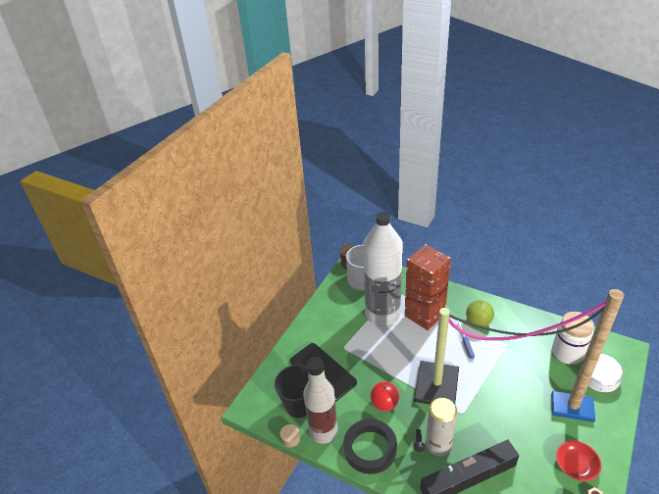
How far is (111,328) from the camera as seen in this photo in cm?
270.9

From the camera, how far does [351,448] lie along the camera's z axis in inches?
45.60

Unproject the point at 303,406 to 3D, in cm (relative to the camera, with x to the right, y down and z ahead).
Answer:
(-5.3, 33.1, 120.5)

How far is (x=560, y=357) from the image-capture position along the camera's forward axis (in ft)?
4.252

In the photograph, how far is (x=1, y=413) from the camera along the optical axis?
7.887ft

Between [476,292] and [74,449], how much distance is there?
5.572ft

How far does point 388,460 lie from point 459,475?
13.9 cm

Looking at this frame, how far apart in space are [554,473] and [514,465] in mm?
78

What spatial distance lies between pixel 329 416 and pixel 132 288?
0.449m

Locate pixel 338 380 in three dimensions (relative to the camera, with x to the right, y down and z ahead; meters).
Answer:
(0.021, 0.300, 1.299)

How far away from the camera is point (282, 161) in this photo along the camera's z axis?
1441mm

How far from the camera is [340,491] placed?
2.062m

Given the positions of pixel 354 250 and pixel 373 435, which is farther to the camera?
pixel 354 250

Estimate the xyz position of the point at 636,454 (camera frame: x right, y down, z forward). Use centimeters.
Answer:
(112.5, 75.9, 208.8)

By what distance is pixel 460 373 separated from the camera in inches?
51.18

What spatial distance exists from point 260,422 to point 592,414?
696 millimetres

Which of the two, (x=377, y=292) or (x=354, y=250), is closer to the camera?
(x=377, y=292)

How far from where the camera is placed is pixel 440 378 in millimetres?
1250

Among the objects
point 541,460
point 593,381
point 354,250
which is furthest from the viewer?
point 354,250

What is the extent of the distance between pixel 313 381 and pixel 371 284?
1.086 feet

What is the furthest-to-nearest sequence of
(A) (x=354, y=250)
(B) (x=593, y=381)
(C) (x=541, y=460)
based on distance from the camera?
(A) (x=354, y=250)
(B) (x=593, y=381)
(C) (x=541, y=460)

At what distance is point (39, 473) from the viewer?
2192mm
